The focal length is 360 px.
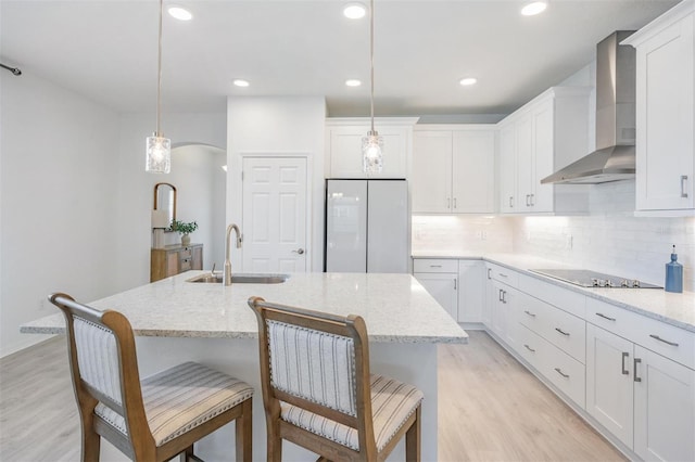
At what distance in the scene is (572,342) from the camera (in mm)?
2355

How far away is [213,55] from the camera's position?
3.05 meters

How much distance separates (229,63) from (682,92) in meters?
3.19

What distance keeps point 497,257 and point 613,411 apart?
2.14 metres

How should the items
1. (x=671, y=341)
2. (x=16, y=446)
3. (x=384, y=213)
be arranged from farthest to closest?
(x=384, y=213)
(x=16, y=446)
(x=671, y=341)

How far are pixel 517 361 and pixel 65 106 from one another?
537 cm

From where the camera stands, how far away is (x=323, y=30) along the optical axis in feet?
8.58

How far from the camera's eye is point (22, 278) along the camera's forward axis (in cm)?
347

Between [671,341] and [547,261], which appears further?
[547,261]

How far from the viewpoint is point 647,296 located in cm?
200

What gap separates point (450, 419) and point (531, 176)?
247 cm

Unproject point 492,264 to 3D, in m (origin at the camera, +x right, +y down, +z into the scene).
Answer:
(1.57, 0.36, 3.85)

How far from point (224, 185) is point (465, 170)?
542cm

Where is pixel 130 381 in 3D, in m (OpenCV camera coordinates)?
(-0.62, 0.43, 1.02)

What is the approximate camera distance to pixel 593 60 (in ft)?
10.1

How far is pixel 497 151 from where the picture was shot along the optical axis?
169 inches

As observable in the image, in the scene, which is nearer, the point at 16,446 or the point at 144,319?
the point at 144,319

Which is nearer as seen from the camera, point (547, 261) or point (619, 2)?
point (619, 2)

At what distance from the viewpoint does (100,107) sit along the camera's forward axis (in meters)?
4.39

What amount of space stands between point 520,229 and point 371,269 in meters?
2.02

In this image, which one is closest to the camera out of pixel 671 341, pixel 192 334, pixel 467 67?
pixel 192 334

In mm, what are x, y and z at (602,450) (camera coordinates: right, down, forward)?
(1442, 1245, 2014)

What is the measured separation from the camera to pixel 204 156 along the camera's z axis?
729 cm
